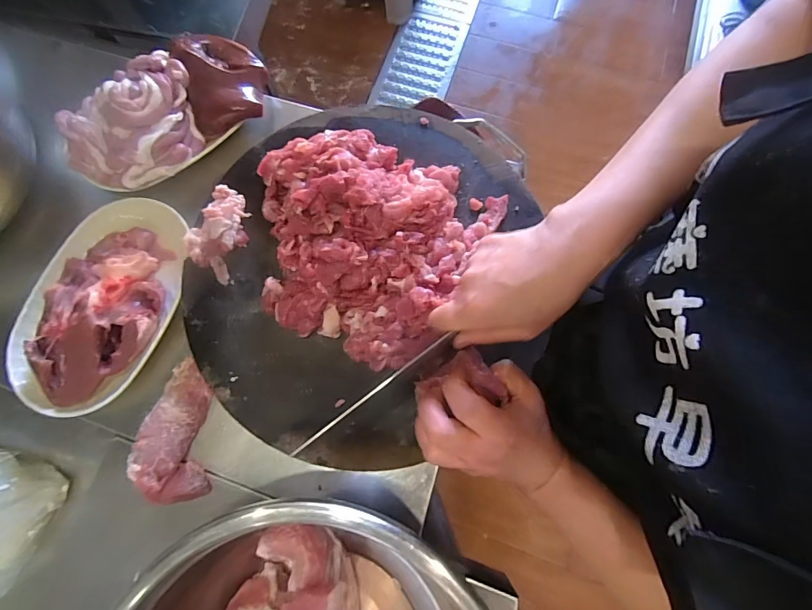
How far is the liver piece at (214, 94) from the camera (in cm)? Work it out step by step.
Endpoints: (184, 34), (220, 136)
Actual size ≈ 12.1 cm
Size in pixels = sqrt((220 - 184)^2 + (136 - 34)^2) = 108 px
Focal length ≈ 410 px
Depth = focal length * actual size / size in pixels = 410 * 12.1 / 108 = 45.9 cm
